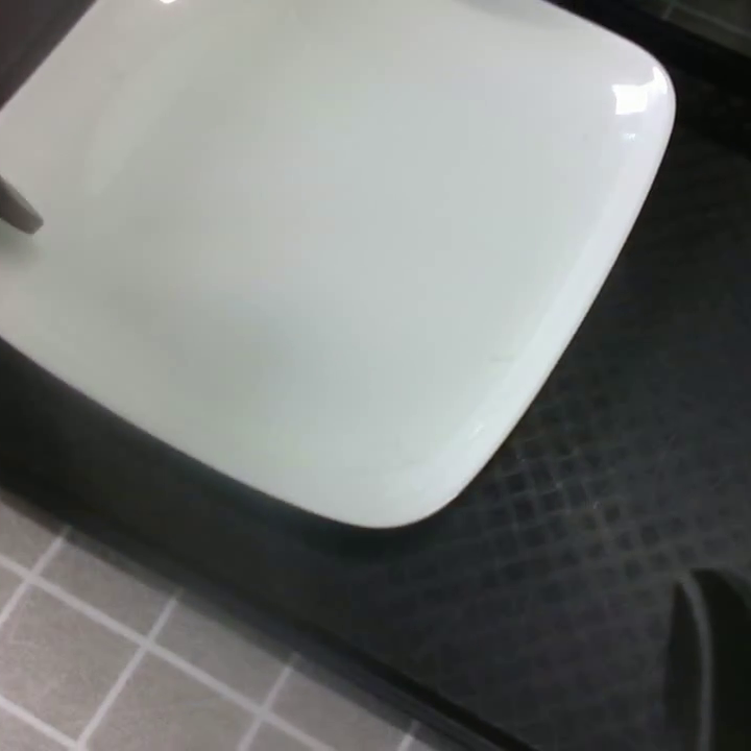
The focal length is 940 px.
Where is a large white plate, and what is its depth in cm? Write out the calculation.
Location: (335, 178)
Opposite edges: (49, 58), (571, 335)
Size in the image = sqrt((571 - 49)^2 + (335 - 58)^2) = 591 px
Real size ≈ 24.5 cm
Distance = focal length * real size / size in the image = 940 * 24.5 / 591 = 39.0 cm
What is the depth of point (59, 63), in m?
0.394
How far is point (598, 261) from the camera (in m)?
0.365
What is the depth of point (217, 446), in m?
0.344
